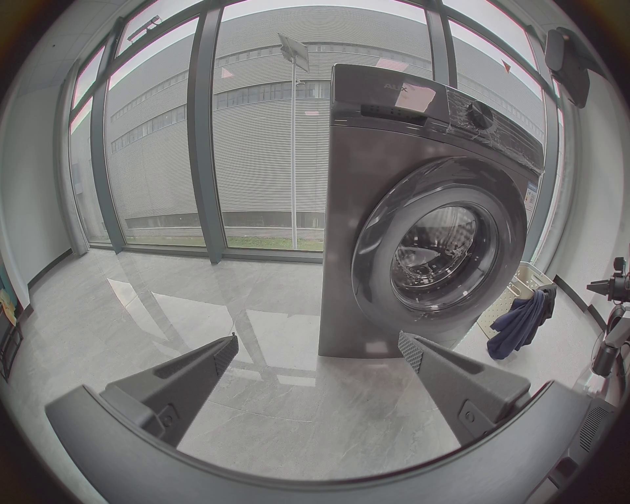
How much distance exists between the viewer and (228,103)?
77.9 cm

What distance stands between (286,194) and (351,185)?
0.83 m

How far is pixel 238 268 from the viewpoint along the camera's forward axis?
1.14m

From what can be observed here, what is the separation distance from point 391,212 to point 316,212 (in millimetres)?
847

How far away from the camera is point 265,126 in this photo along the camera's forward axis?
855 mm

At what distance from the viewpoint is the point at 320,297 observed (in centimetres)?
90.9

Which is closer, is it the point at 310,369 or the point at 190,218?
the point at 310,369

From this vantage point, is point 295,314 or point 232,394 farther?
point 295,314

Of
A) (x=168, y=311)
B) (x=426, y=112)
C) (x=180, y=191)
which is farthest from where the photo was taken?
(x=180, y=191)

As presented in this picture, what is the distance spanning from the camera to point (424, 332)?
1.393 feet

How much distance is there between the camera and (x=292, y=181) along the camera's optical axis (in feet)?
3.32

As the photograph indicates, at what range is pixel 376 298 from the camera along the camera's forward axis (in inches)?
15.22

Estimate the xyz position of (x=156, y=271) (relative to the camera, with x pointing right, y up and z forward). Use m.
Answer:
(-1.226, -0.151, 1.029)

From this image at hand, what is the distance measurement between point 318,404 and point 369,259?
504mm

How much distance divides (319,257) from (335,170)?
91.1cm

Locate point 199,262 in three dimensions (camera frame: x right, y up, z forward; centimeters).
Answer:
(-89.0, -8.4, 117.7)

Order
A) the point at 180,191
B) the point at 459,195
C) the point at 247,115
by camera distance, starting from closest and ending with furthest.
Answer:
the point at 459,195 → the point at 247,115 → the point at 180,191

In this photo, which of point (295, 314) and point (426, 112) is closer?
point (426, 112)

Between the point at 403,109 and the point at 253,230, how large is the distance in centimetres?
114.8

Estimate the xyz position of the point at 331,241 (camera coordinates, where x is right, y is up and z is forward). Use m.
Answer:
(0.035, 0.023, 0.361)

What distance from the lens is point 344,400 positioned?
0.45m

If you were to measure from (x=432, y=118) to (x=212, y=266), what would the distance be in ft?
4.53

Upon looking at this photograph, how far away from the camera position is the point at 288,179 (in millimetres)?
1006
